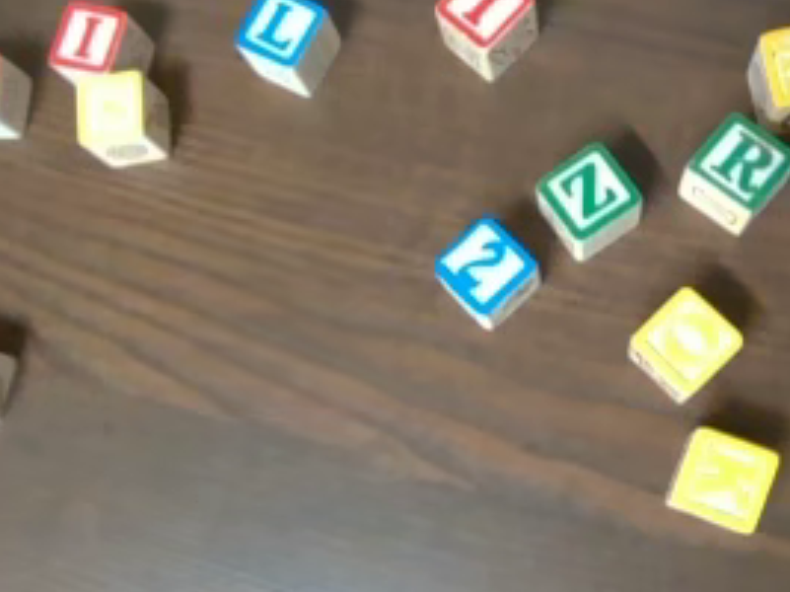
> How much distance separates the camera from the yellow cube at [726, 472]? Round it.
13 inches
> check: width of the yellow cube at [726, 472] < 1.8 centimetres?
no
